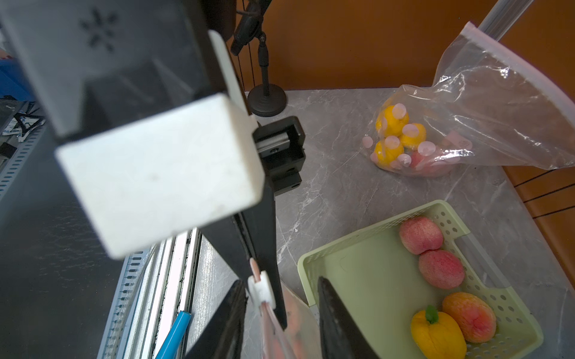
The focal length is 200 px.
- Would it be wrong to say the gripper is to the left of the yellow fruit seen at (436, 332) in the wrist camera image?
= no
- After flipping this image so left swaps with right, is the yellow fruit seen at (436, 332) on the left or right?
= left
